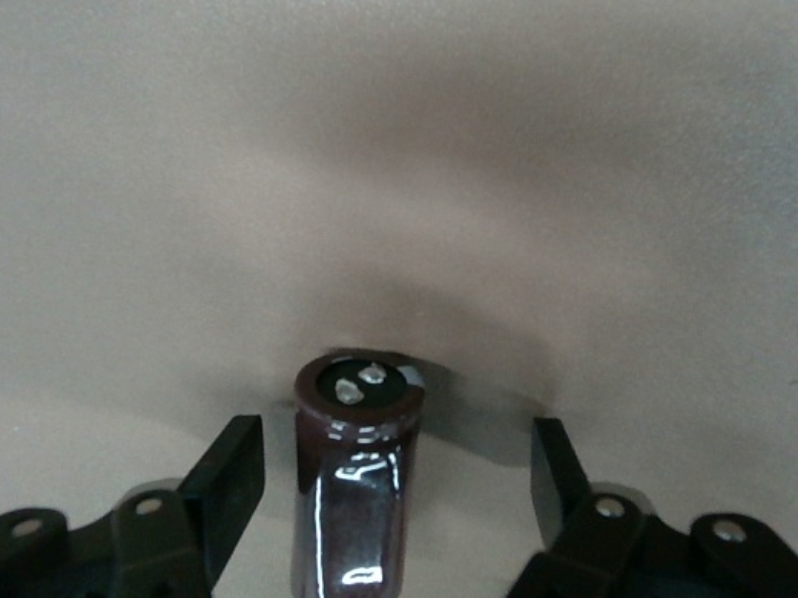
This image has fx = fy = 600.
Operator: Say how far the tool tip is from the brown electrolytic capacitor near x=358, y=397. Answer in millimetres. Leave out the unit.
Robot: 41
